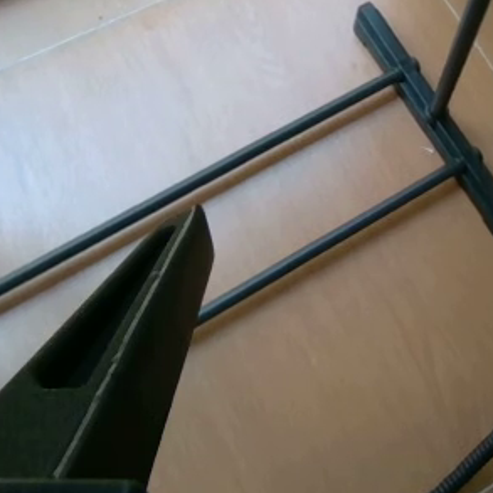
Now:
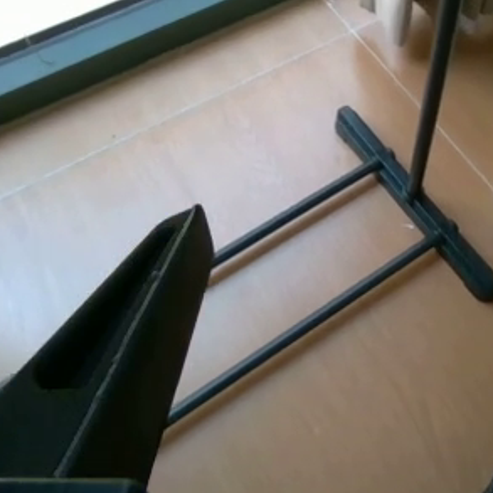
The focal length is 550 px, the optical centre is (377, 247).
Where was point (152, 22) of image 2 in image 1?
out of view
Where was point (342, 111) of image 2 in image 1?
[363, 9]
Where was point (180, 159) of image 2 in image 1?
[176, 50]
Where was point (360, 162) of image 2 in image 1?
[380, 72]
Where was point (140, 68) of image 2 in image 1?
out of view
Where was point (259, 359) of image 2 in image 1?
[257, 284]
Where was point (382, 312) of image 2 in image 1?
[391, 242]
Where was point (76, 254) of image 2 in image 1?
[59, 153]
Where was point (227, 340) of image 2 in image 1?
[224, 261]
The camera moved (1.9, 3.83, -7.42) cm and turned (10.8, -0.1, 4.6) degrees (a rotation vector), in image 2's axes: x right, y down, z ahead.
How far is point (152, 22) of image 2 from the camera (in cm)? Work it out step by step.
Match in image 1: out of view, so can't triangulate
Depth ≈ 97.8 cm
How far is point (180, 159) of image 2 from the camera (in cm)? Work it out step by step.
Match in image 1: (176, 50)
Lens distortion: small
With the camera's turn undone = (176, 50) rotated by (-10.8, 0.1, -4.6) degrees = (176, 176)
Parallax in y = 176 − 159 = 17 px
Pixels from centre = 176 − 247 = -71 px
Depth = (focal length × move down − pixels from centre × move ahead) ÷ parallax = (550 × 3.83 − (-71) × (-7.42)) ÷ 17 = (2106.5 − 526.82) ÷ 17 = 1579.68 ÷ 17 = 92.9 cm
